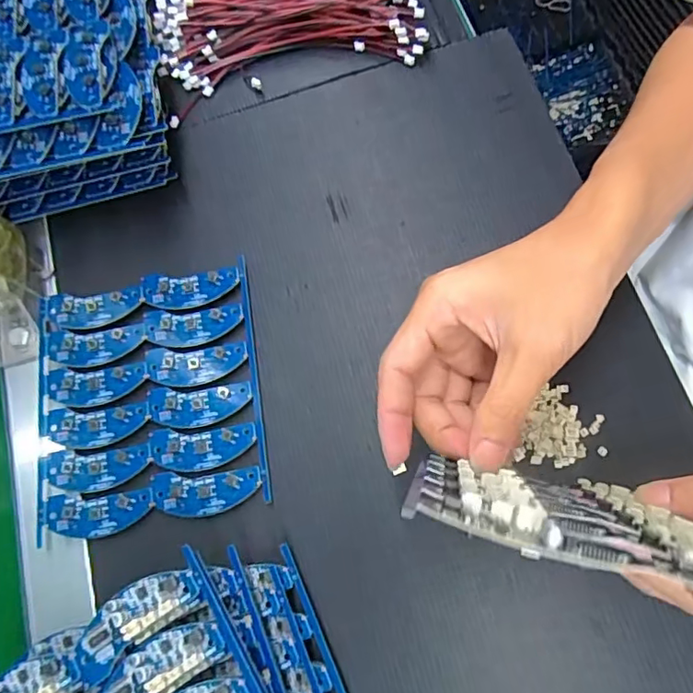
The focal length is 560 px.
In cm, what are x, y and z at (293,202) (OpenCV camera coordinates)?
(-3.6, -10.1, 39.2)

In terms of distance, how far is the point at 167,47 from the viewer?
428 millimetres

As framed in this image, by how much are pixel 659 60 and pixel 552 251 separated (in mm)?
177

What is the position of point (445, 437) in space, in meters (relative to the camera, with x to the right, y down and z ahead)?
(0.046, 0.042, 0.254)

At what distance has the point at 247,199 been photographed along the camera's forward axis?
39.6 cm

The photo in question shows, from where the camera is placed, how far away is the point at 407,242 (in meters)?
0.38

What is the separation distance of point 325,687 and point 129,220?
32.8 cm

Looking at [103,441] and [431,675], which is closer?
[431,675]

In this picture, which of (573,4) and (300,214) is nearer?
(300,214)

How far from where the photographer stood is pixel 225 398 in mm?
352

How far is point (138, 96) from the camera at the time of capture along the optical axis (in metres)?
0.35

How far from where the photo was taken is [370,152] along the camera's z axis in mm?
397

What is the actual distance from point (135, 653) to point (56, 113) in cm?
29.4

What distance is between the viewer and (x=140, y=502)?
0.34 meters

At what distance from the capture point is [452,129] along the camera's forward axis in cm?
39.4

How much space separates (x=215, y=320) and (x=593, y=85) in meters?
1.06

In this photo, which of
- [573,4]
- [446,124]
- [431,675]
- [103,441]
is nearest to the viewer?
[431,675]

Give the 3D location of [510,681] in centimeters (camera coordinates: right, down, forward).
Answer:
(8.6, 17.4, 28.8)

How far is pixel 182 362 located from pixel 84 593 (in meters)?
0.14

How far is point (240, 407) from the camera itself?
1.145 feet

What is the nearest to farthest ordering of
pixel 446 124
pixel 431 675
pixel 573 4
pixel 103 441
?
pixel 431 675
pixel 103 441
pixel 446 124
pixel 573 4

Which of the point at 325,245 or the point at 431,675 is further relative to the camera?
the point at 325,245

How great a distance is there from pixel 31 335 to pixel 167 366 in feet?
0.33
